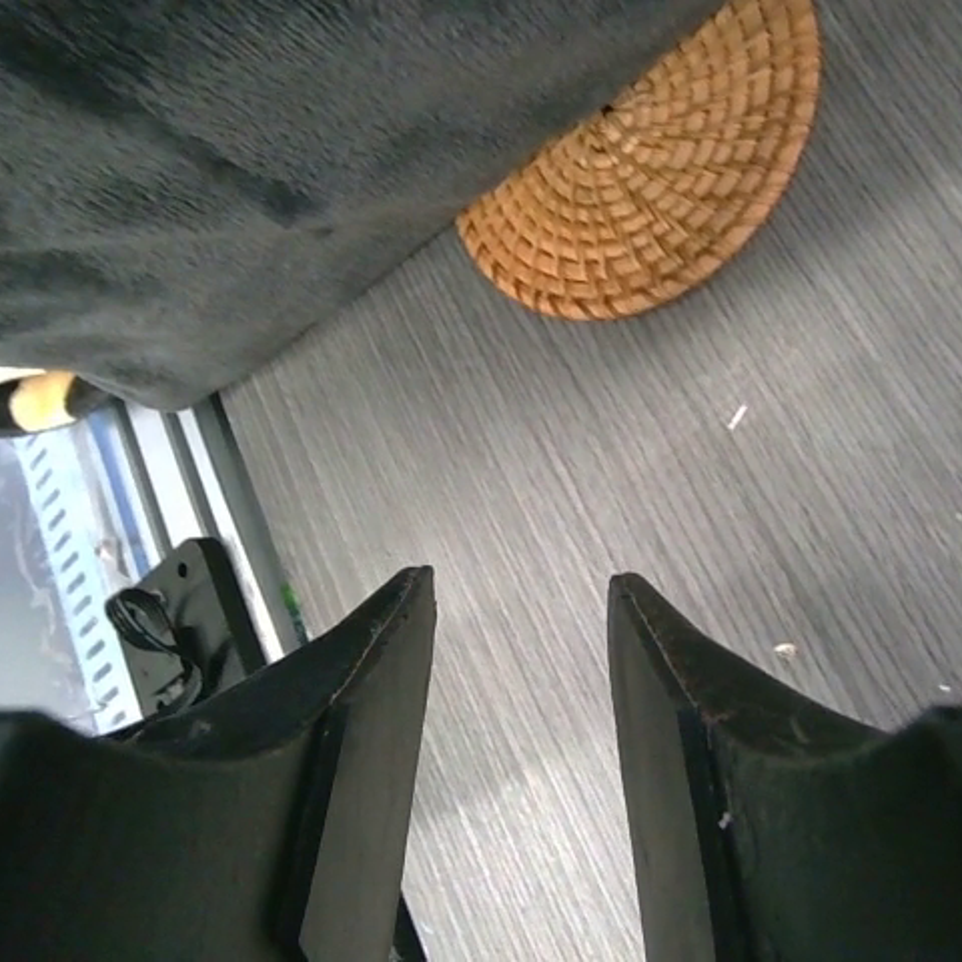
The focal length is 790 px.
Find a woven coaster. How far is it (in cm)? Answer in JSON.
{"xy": [632, 209], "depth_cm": 20.1}
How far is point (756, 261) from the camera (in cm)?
18.9
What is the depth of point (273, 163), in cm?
14.8
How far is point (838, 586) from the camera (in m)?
0.179
